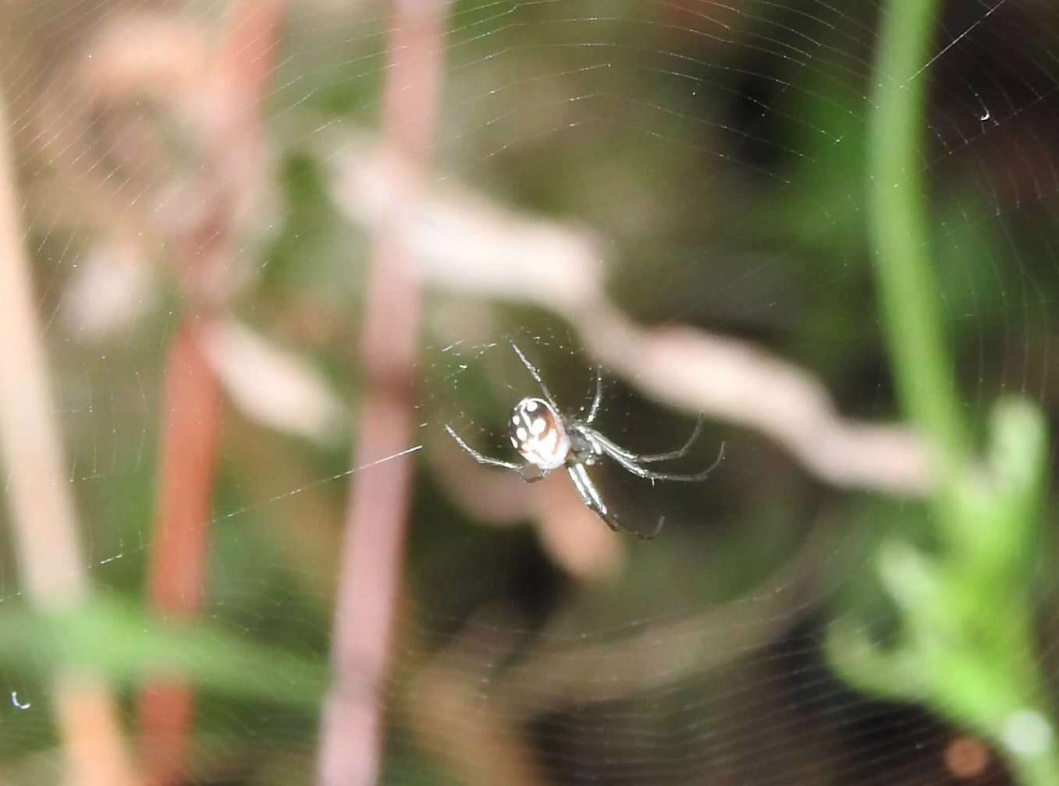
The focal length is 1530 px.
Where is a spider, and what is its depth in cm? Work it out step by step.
Location: (576, 448)
Edge pixels: (447, 426), (703, 478)
Apparent span = sqrt((703 - 447)^2 + (478 - 426)^2) = 261 px
Real span ≈ 1.6 cm
Distance = focal length * real span / apparent span = 1530 * 1.6 / 261 = 9.4 cm
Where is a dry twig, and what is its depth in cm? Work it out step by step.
Location: (614, 340)
Edge pixels: (339, 171), (928, 488)
Apparent span = sqrt((928 - 339)^2 + (488 - 171)^2) = 669 px
Real span ≈ 4.0 cm
Distance = focal length * real span / apparent span = 1530 * 4.0 / 669 = 9.1 cm
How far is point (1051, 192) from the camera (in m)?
0.09
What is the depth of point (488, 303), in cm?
9.4
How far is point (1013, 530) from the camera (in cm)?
8.0
